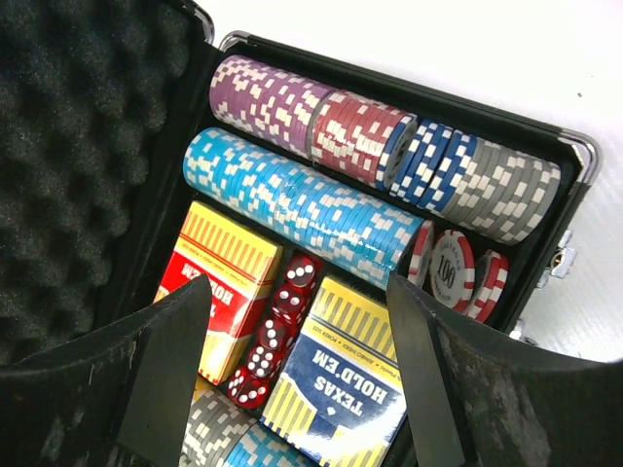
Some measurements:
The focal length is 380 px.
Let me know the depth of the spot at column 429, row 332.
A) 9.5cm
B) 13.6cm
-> A
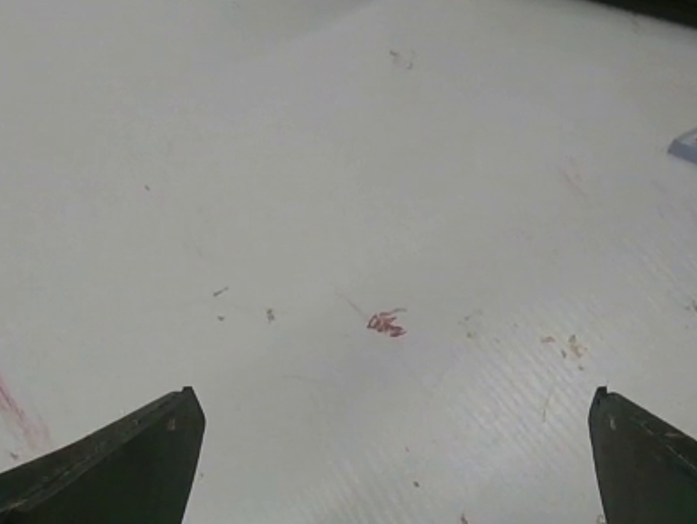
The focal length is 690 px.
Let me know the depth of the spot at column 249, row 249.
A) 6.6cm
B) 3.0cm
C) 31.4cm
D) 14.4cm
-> C
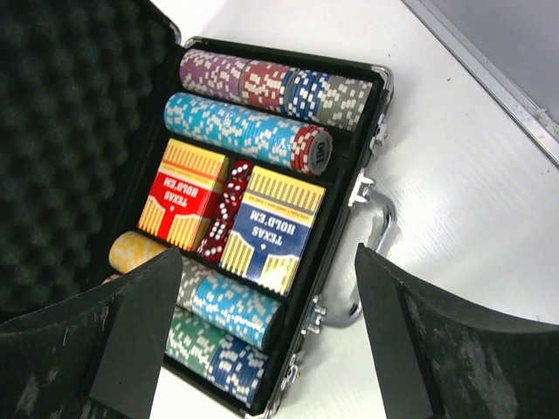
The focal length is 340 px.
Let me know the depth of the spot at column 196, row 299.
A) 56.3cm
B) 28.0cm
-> B
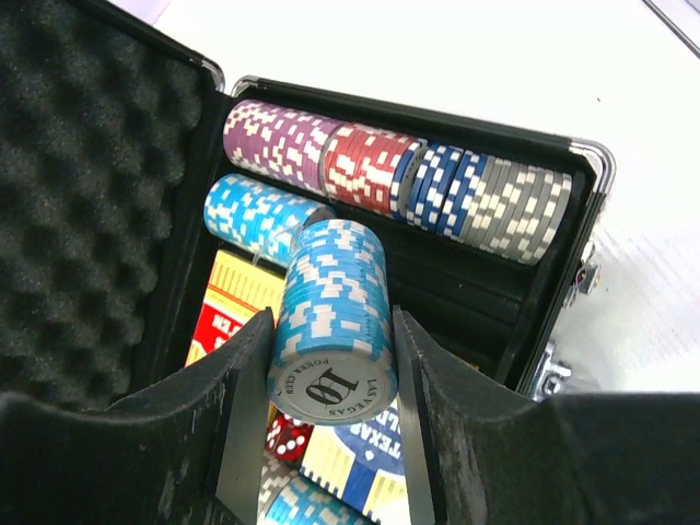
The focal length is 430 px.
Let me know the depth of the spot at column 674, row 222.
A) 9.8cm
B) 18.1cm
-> B
